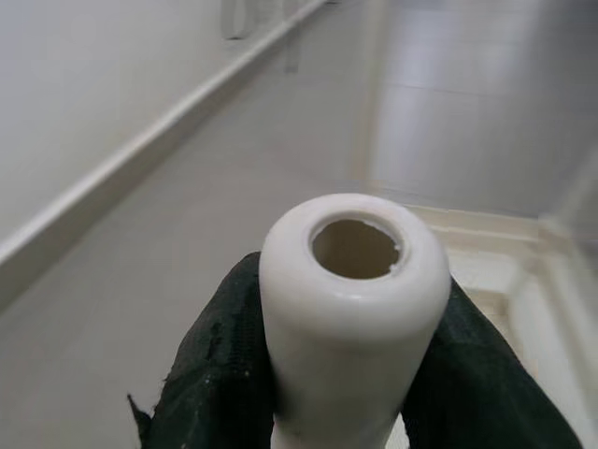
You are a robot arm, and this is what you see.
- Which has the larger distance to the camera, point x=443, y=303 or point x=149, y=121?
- Point x=149, y=121.
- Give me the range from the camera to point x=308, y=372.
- 6.1 cm.
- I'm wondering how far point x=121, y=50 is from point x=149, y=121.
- 17.0 cm.
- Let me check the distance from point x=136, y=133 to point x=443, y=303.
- 83.6 cm.
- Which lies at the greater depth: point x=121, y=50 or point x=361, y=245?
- Point x=121, y=50.
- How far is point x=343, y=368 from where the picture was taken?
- 5.9 cm.
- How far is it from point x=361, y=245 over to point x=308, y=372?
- 2.2 cm.
